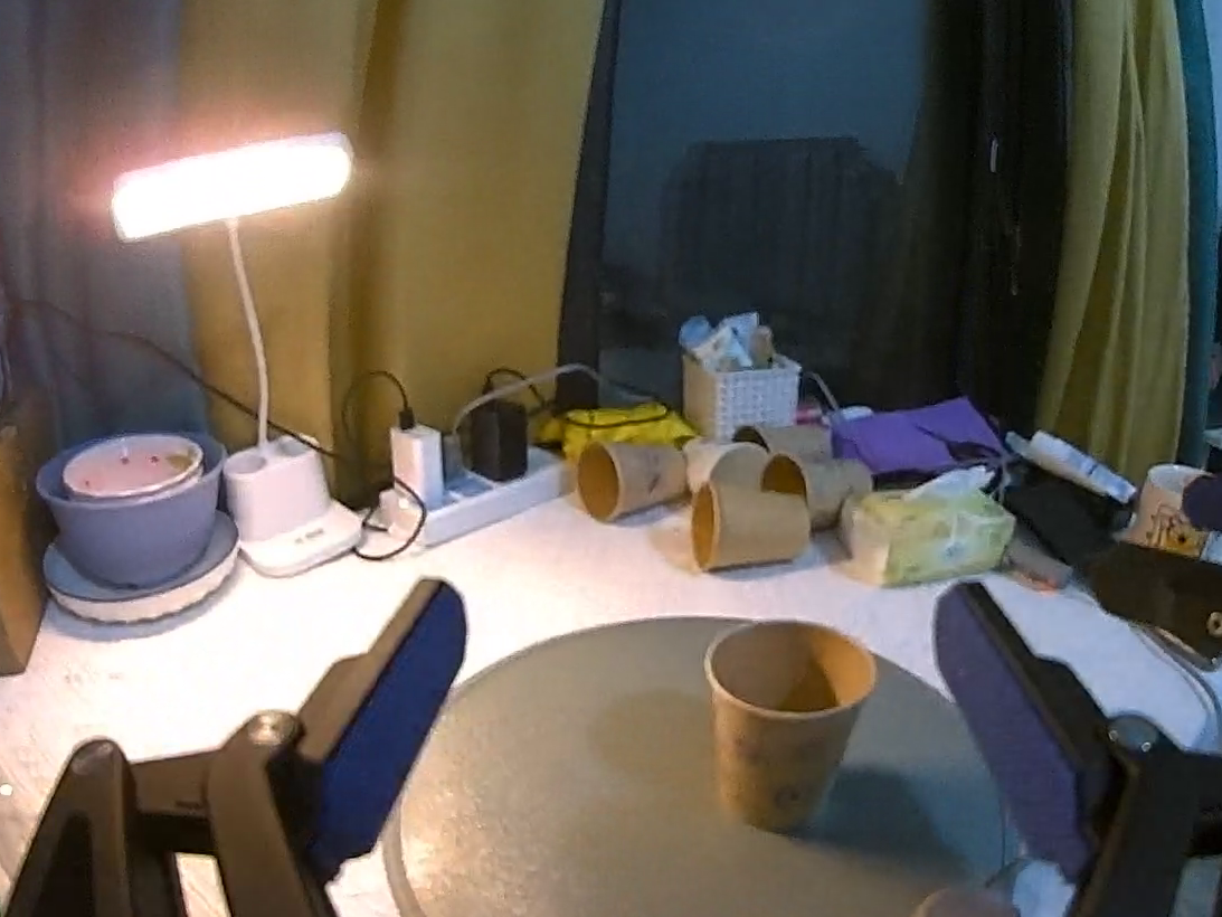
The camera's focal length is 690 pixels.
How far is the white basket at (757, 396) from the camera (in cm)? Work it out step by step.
Real size ~ 11.9 cm
Edge pixels: (683, 398), (797, 395)
Size in the image = sqrt((797 - 683)**2 + (398 - 395)**2) = 114 px
Distance = focal length * real size / size in the image = 690 * 11.9 / 114 = 72.0 cm
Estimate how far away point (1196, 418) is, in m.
1.015
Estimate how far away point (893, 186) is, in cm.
117.4
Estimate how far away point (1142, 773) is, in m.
0.062
